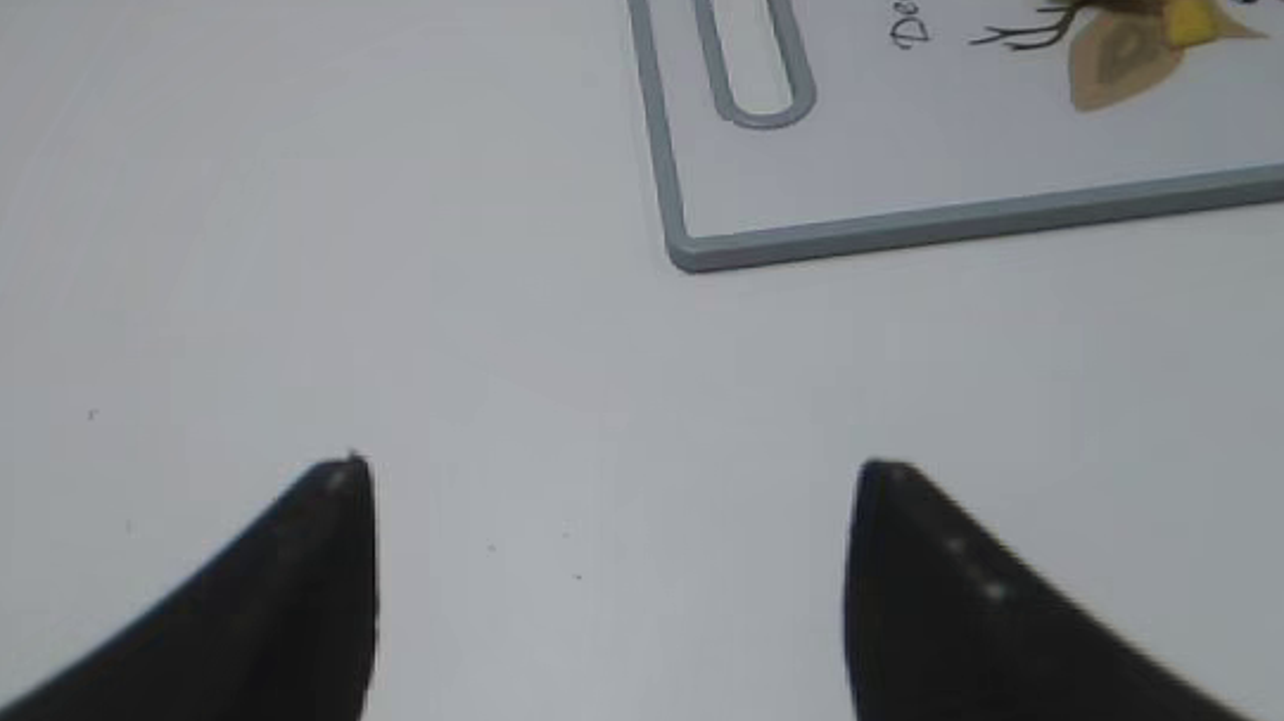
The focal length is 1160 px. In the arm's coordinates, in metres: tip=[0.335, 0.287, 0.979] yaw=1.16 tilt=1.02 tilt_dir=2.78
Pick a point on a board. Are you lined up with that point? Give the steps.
Board: at (891, 152)
Where the gripper would land if lowered vertically: below the picture
Error right in the picture ≈ 0.091 m
Error up in the picture ≈ 0.242 m
Picture right, in the arm's axes = (cos(yaw), sin(yaw)) = (cos(1.16), sin(1.16)) = (0.399, 0.917)
Picture up, in the arm's axes = (-sin(yaw), cos(yaw)) = (-0.917, 0.399)
Move = error right × picture right + error up × picture up = 0.091 × (0.399, 0.917) + 0.242 × (-0.917, 0.399) = (-0.186, 0.180) m
Target = tip + move = (0.335, 0.287) + (-0.186, 0.180) = (0.149, 0.467) m
Distance to move = √((-0.186)² + 0.180²) = 0.259 m
Lined up (within 0.02 m)? 0.259 ≥ 0.02, so no
